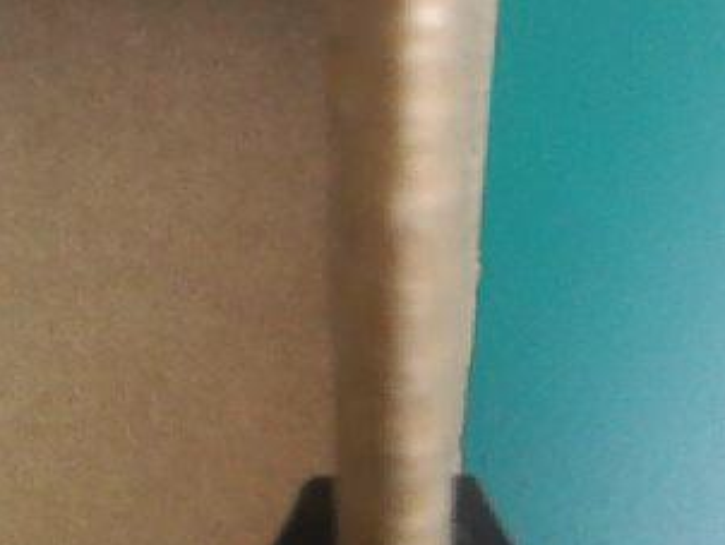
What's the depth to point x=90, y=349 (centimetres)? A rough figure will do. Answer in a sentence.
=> Its depth is about 19 cm.
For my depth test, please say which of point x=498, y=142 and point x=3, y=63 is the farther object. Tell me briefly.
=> Farther: point x=498, y=142
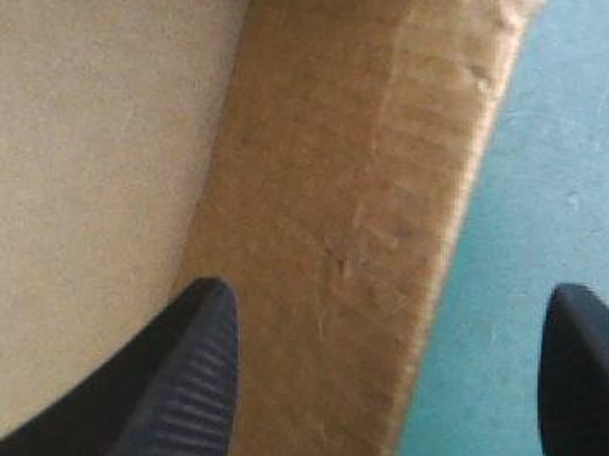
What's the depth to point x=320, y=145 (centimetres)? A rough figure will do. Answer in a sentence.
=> Its depth is about 16 cm.
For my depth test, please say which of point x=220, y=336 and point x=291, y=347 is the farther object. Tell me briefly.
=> Farther: point x=291, y=347
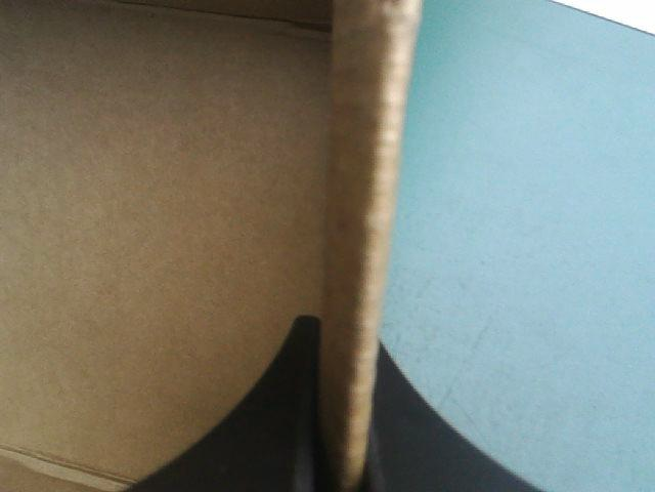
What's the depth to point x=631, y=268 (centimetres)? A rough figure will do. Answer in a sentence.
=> Its depth is about 34 cm.
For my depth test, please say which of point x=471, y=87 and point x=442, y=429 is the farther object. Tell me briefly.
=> Farther: point x=471, y=87
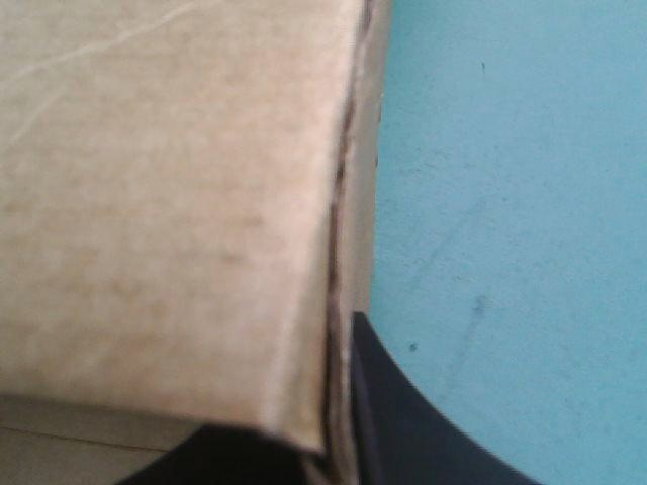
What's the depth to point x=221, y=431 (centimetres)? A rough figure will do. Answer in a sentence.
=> Its depth is about 7 cm.
